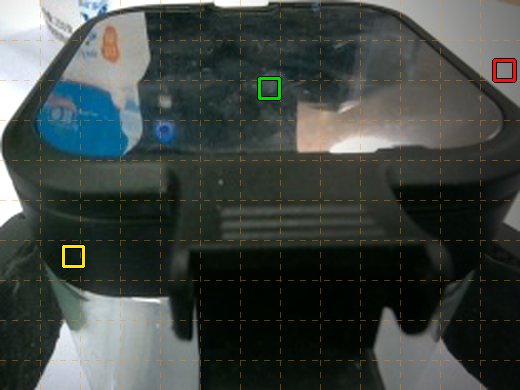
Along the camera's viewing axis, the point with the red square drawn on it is 23 centimetres out.
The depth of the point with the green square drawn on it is 7 centimetres.
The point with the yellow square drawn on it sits 6 centimetres from the camera.
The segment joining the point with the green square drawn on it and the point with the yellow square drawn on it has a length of 4 centimetres.
